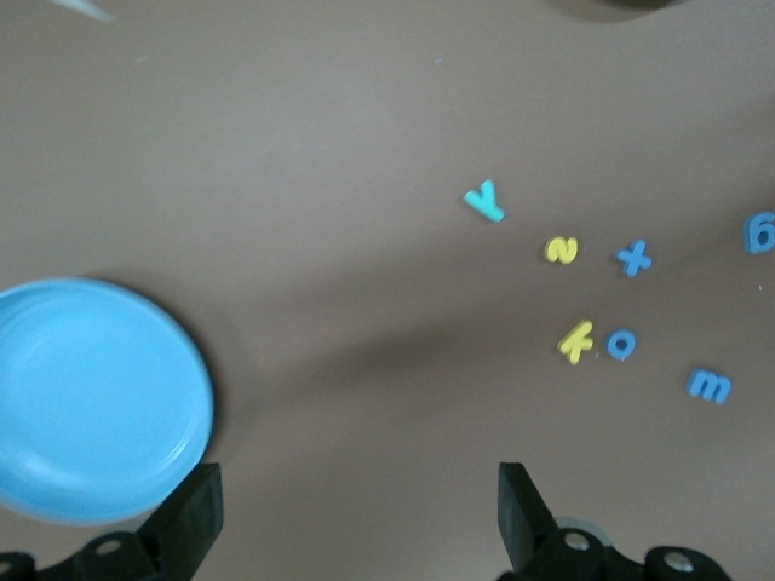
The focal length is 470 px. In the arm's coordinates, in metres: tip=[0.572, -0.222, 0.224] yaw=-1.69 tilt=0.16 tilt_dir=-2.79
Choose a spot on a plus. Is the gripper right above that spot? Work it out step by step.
Plus: pixel (633, 257)
Spot straight below the gripper: (358, 309)
Offset right in the picture ≈ 0.230 m
Offset up in the picture ≈ 0.039 m
Picture right, in the arm's axes = (cos(yaw), sin(yaw)) = (cos(-1.69), sin(-1.69)) = (-0.119, -0.993)
Picture up, in the arm's axes = (-sin(yaw), cos(yaw)) = (0.993, -0.119)
Move = offset right × picture right + offset up × picture up = 0.230 × (-0.119, -0.993) + 0.039 × (0.993, -0.119) = (0.011, -0.233) m
New position = tip + move = (0.572, -0.222) + (0.011, -0.233) = (0.583, -0.455) m
Length of the move = √(0.011² + (-0.233)²) = 0.233 m
Lined up (within 0.02 m)? 0.233 ≥ 0.02, so no
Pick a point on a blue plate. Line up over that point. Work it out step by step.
Blue plate: pixel (105, 390)
Spot straight below the gripper: (358, 309)
Offset right in the picture ≈ -0.203 m
Offset up in the picture ≈ -0.057 m
Picture right, in the arm's axes = (cos(yaw), sin(yaw)) = (cos(-1.69), sin(-1.69)) = (-0.119, -0.993)
Picture up, in the arm's axes = (-sin(yaw), cos(yaw)) = (0.993, -0.119)
Move = offset right × picture right + offset up × picture up = -0.203 × (-0.119, -0.993) + (-0.057) × (0.993, -0.119) = (-0.032, 0.208) m
New position = tip + move = (0.572, -0.222) + (-0.032, 0.208) = (0.540, -0.014) m
Length of the move = √((-0.032)² + 0.208²) = 0.210 m
Lined up to begin with (within 0.02 m)? 0.210 ≥ 0.02, so no
